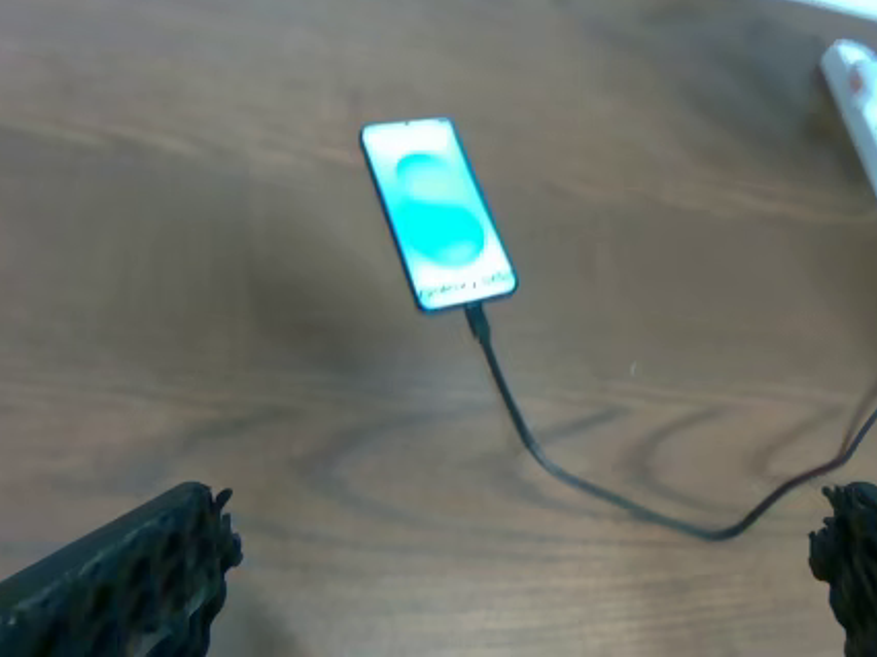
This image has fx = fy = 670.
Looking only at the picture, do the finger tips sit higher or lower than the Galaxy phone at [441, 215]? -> lower
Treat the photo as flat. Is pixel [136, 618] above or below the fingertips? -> below
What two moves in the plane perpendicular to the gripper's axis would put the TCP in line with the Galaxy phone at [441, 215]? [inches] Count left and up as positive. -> 2.2, -3.7
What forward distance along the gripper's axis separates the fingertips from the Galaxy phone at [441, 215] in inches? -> 15.3
